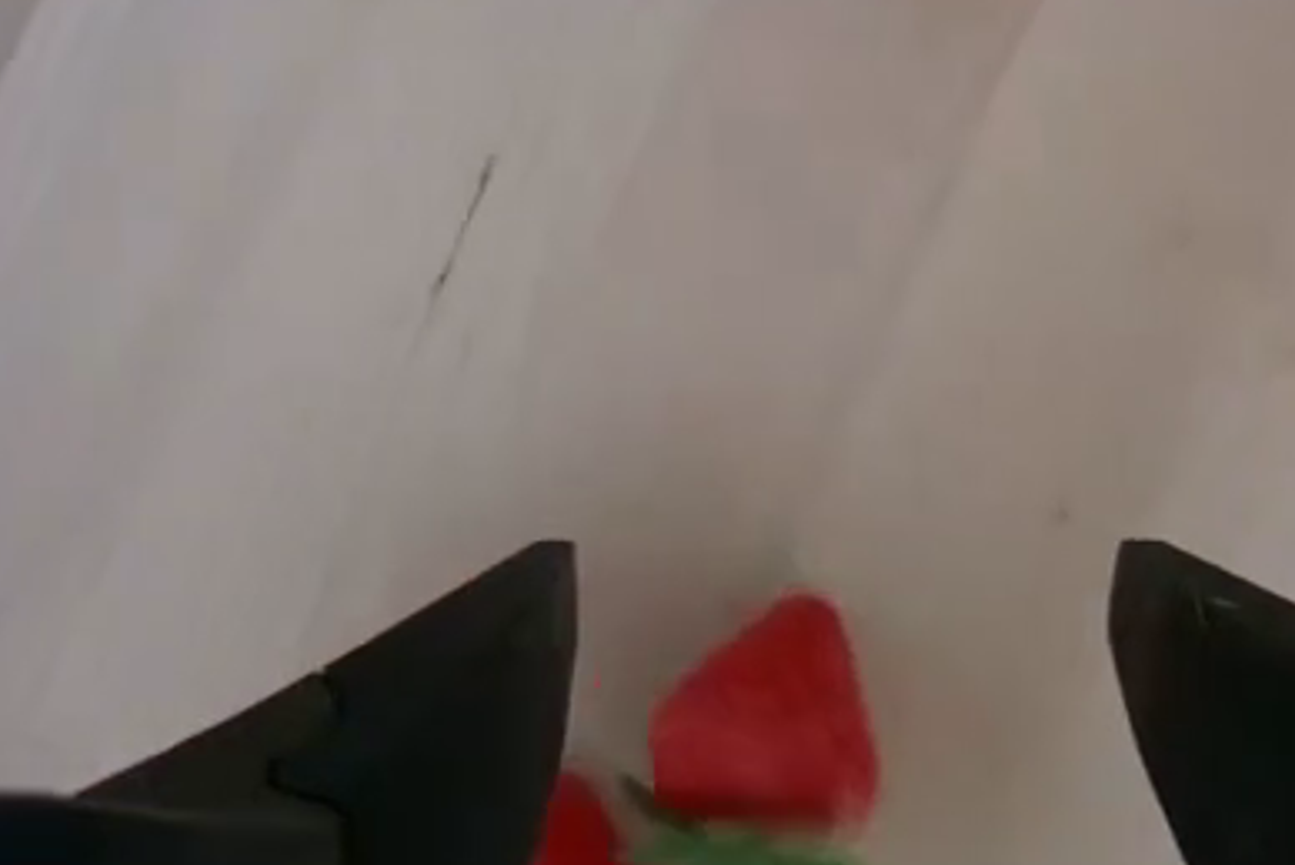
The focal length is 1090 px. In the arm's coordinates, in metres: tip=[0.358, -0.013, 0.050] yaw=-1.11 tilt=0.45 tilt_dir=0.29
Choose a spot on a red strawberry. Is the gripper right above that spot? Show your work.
Red strawberry: at (762, 749)
Going straight down, the gripper lands at: (757, 569)
Offset right in the picture ≈ -0.002 m
Offset up in the picture ≈ -0.021 m
Picture right, in the arm's axes = (cos(yaw), sin(yaw)) = (cos(-1.11), sin(-1.11)) = (0.445, -0.896)
Picture up, in the arm's axes = (-sin(yaw), cos(yaw)) = (0.896, 0.445)
Move = offset right × picture right + offset up × picture up = -0.002 × (0.445, -0.896) + (-0.021) × (0.896, 0.445) = (-0.020, -0.008) m
Goal = tip + move = (0.358, -0.013) + (-0.020, -0.008) = (0.338, -0.021) m
Length of the move = √((-0.020)² + (-0.008)²) = 0.022 m
Lined up (within 0.02 m)? 0.022 ≥ 0.02, so no
